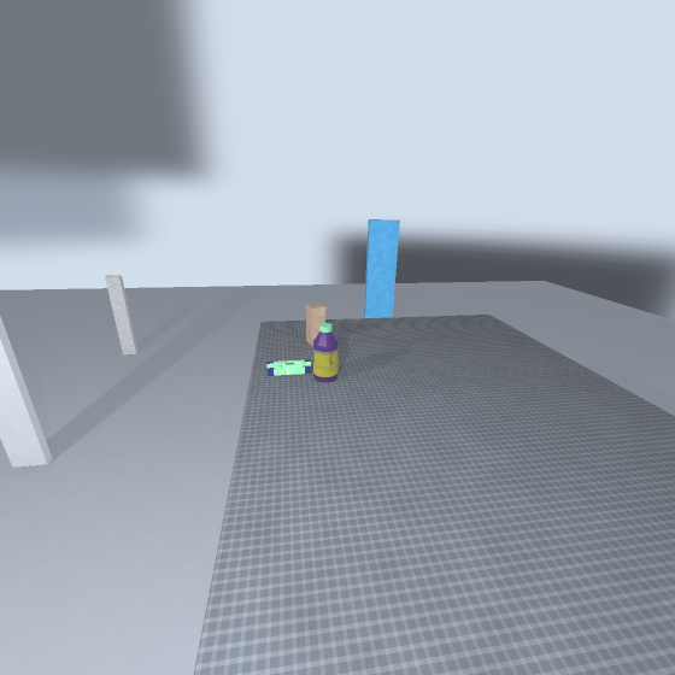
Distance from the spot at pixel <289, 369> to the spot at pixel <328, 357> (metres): 0.116 m
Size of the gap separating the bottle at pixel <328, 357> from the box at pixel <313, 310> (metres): 0.170 m
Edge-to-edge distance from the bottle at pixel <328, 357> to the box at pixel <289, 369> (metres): 0.010 m
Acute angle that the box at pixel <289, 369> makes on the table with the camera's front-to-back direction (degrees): 81°
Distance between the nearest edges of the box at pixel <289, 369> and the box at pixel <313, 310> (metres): 0.166 m
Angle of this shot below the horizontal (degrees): 22°
